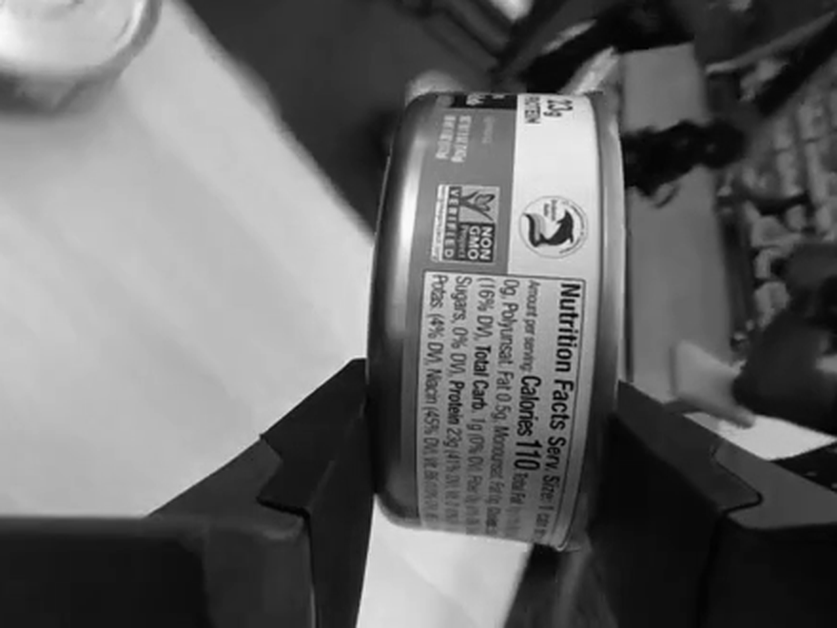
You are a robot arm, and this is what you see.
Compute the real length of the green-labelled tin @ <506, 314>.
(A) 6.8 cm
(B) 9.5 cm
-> A
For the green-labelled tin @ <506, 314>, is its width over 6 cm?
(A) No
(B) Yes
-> A
